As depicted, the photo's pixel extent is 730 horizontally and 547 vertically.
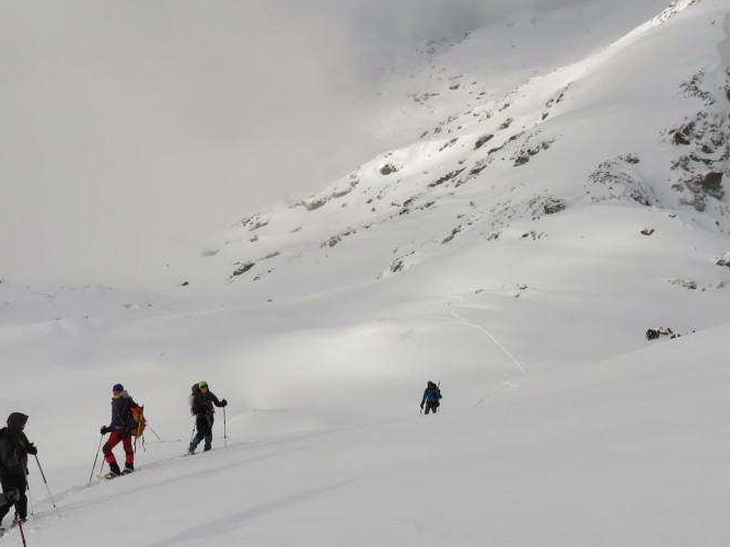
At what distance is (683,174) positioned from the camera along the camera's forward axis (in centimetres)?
4735

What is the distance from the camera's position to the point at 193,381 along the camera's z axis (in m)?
21.6

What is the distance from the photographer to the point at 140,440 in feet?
48.8

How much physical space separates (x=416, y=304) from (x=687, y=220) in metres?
19.9

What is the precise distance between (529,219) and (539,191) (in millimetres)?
8294

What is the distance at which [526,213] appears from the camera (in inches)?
1668

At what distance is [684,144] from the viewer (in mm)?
49585

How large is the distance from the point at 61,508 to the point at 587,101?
66.5 meters

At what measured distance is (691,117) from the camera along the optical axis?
168 ft

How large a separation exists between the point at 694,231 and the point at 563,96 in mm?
43202

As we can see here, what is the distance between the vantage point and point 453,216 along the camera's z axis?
5493 cm

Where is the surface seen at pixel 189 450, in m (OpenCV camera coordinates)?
(-3.99, 4.04, 13.25)

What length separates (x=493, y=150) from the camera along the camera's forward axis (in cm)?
7117

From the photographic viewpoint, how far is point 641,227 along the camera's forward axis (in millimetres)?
34359

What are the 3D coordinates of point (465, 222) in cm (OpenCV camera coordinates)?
(875, -439, 4993)

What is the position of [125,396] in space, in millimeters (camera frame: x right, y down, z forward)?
(-4634, 2393, 11325)
